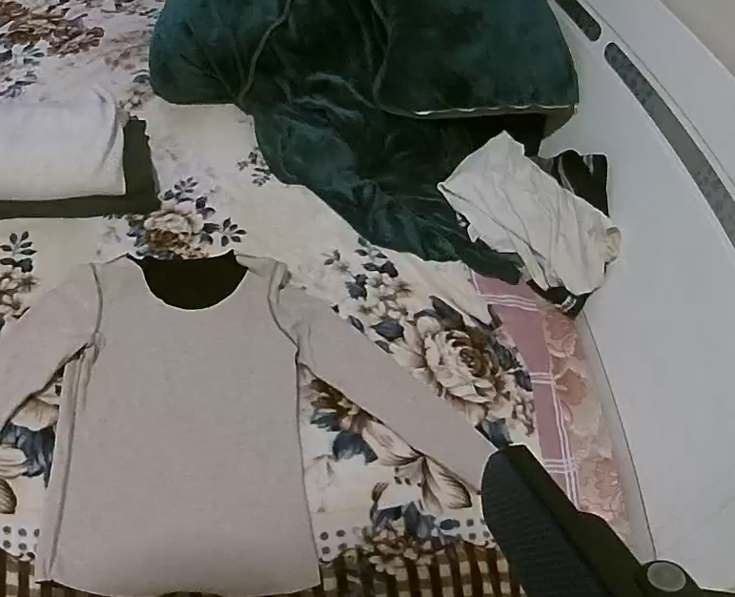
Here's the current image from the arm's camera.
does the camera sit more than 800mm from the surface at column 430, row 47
Yes
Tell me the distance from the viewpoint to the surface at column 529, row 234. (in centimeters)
I'd estimate 105.1cm.
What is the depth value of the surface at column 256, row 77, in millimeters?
About 1110mm.
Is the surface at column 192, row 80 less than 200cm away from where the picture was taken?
Yes
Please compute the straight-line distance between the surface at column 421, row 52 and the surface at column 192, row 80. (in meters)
approx 0.483m
